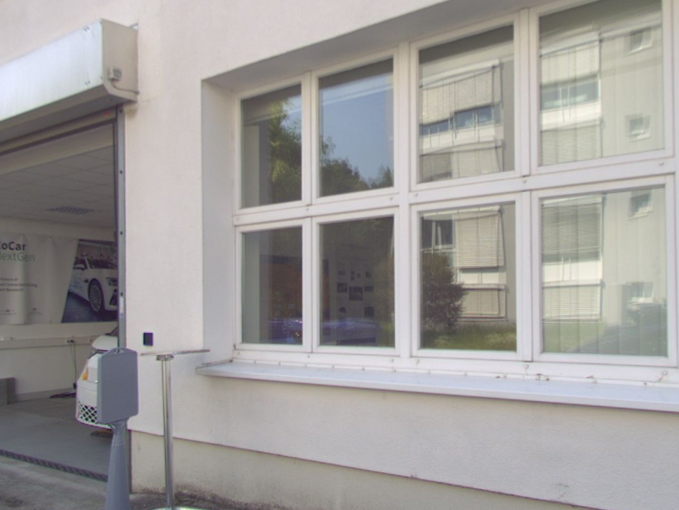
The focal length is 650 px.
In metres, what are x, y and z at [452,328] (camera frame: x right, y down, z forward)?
(1.50, 0.95, 8.60)

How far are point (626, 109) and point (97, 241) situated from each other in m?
10.5

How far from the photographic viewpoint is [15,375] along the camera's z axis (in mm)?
10829

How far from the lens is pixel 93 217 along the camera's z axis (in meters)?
10.9

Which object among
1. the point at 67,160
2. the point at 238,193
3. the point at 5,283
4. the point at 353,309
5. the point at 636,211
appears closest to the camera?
the point at 636,211

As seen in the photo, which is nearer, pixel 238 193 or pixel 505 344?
pixel 505 344

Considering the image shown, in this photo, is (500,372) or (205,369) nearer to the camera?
(500,372)

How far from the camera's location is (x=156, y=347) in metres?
5.10

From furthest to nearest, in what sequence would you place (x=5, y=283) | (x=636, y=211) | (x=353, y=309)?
1. (x=5, y=283)
2. (x=353, y=309)
3. (x=636, y=211)

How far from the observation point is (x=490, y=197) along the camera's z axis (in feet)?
12.6

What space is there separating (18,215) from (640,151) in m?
9.85

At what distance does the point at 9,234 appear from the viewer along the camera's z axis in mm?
10936

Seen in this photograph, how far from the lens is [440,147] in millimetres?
6583

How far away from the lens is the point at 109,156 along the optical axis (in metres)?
6.61

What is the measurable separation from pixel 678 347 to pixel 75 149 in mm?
5620

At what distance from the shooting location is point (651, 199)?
3.63 metres

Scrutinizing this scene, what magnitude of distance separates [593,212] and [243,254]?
261cm

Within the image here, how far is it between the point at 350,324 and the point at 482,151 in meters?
2.54

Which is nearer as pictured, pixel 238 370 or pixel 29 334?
pixel 238 370

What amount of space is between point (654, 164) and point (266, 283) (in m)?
3.07

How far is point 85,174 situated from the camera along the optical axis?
297 inches

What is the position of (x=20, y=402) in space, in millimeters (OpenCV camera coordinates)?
(-5352, 2408, 10849)

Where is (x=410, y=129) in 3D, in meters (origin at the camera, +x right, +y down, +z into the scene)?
(0.45, -0.77, 4.20)
